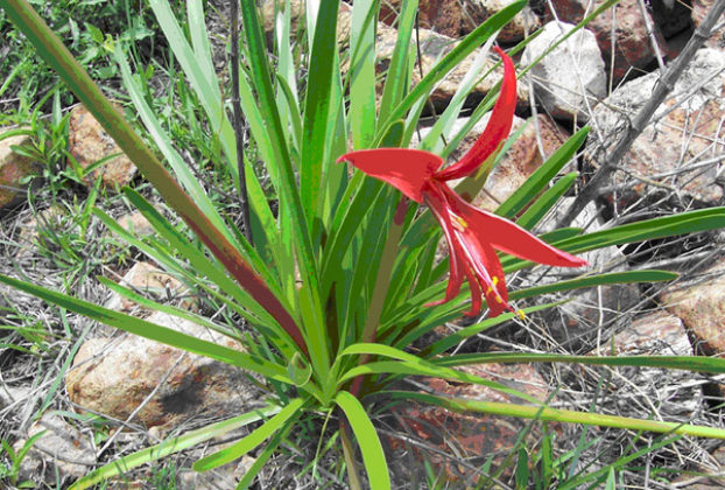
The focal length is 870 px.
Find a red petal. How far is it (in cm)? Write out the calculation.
Pixel: (509, 235)
Edges: (443, 190), (584, 265)
Size in pixels = sqrt((584 - 443)^2 + (265 - 190)^2) = 160 px
Physical size ≈ 6.8 cm
Depth = focal length * physical size / size in pixels = 870 * 6.8 / 160 = 37.0 cm
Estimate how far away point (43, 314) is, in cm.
63.8
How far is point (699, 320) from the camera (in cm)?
62.7
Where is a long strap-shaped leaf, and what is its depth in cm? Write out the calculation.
Pixel: (250, 439)
Edges: (196, 470), (303, 404)
Size in pixels = sqrt((303 - 196)^2 + (470 - 404)^2) = 126 px
Physical size ≈ 6.6 cm
Depth = focal length * physical size / size in pixels = 870 * 6.6 / 126 = 45.6 cm
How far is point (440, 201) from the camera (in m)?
0.373
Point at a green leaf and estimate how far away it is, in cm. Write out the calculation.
Pixel: (168, 147)
Edges: (114, 51), (231, 240)
Size in pixels = sqrt((231 - 114)^2 + (240 - 51)^2) = 222 px
Physical size ≈ 13.6 cm
Depth = focal length * physical size / size in pixels = 870 * 13.6 / 222 = 53.3 cm
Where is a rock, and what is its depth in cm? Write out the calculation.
Pixel: (156, 375)
Edges: (68, 375), (250, 384)
Size in pixels = sqrt((250 - 68)^2 + (384 - 375)^2) = 182 px
Physical size ≈ 12.0 cm
Depth = focal length * physical size / size in pixels = 870 * 12.0 / 182 = 57.4 cm
